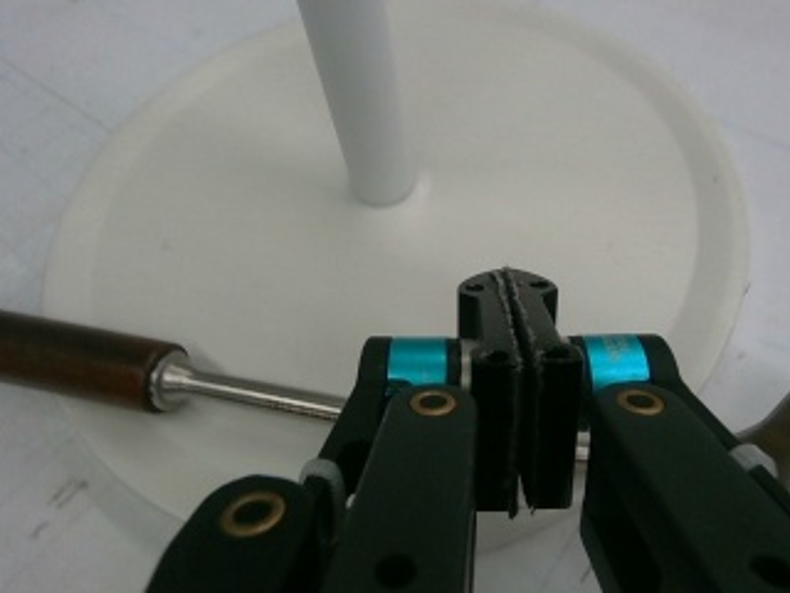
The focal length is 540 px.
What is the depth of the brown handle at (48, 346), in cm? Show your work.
True size ≈ 1.5 cm
Edge pixels: (40, 386), (53, 323)
Size in pixels = √((53 − 40)² + (386 − 323)²) = 64 px
Depth = focal length × true size ÷ size in pixels = 540 × 1.5 ÷ 64 = 12.7 cm
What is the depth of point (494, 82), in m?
0.182
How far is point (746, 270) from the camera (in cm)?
13.6
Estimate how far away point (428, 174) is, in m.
0.163
